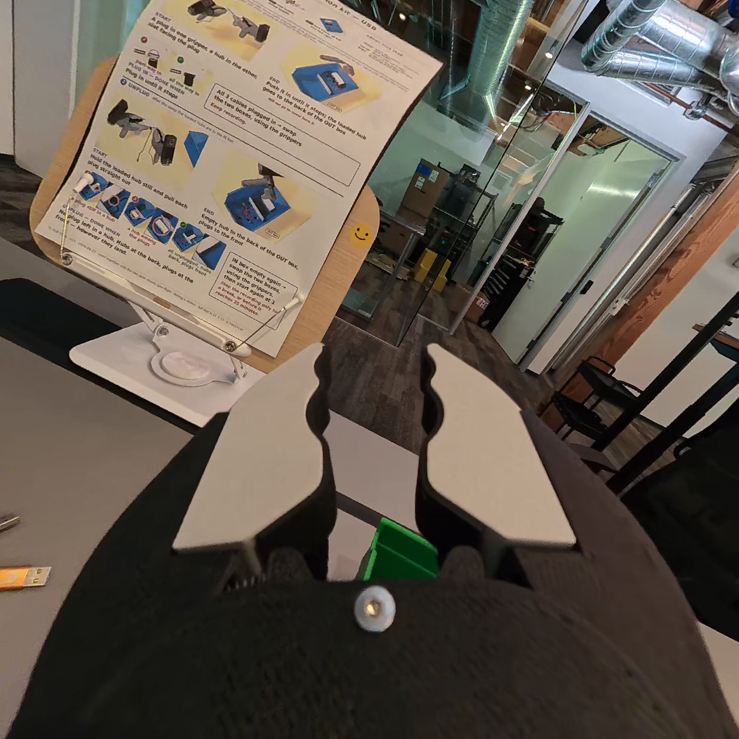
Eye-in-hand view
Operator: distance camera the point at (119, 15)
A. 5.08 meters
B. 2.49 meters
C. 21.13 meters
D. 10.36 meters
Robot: B. 2.49 meters
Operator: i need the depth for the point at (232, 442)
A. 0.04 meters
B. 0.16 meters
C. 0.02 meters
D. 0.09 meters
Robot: D. 0.09 meters
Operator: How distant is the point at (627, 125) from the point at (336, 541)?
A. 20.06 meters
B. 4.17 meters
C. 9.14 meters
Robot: B. 4.17 meters
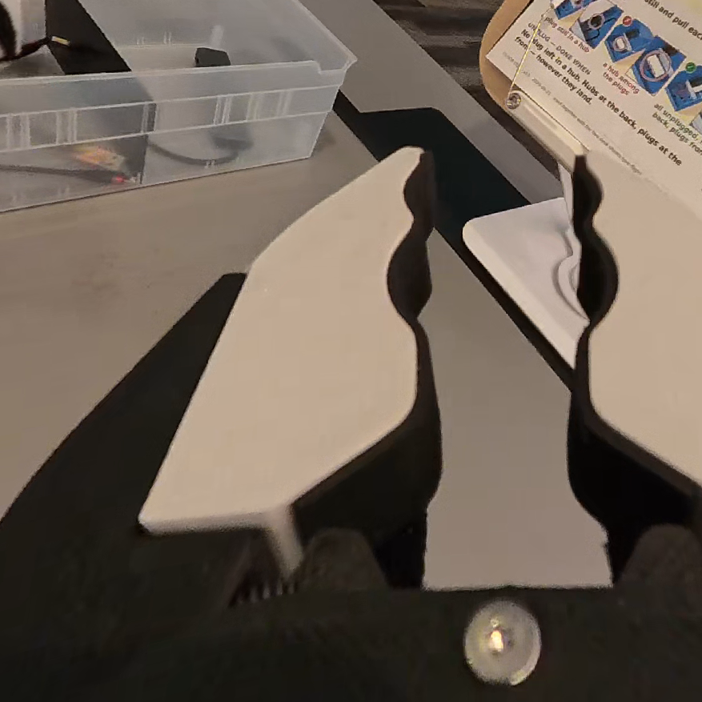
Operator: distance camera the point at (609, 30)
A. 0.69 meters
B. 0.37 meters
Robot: B. 0.37 meters
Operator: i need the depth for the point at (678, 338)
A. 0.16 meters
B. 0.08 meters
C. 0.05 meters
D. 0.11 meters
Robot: B. 0.08 meters
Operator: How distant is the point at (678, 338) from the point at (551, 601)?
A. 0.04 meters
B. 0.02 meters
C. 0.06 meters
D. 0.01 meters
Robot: A. 0.04 meters
